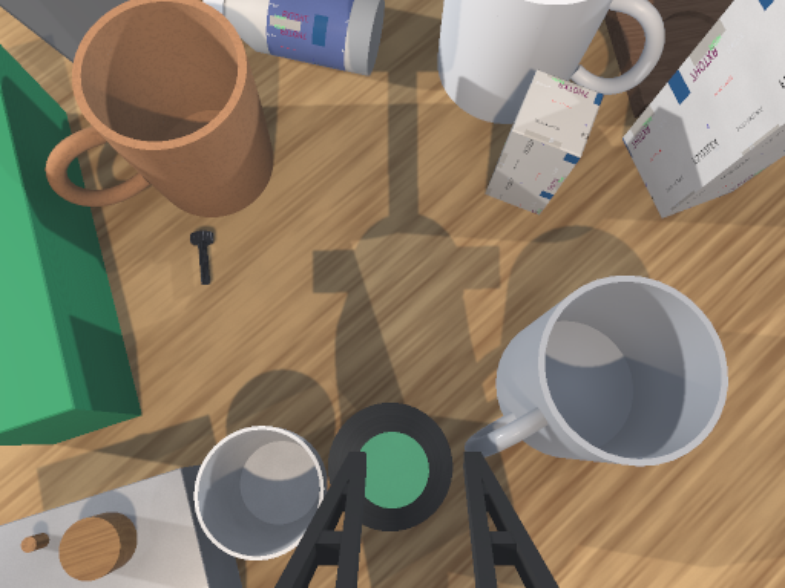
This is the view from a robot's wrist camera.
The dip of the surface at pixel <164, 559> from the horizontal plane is 0 deg.
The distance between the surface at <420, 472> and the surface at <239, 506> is 154 mm.
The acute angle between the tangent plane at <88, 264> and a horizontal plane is 90 deg.
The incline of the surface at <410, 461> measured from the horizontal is 0 deg.
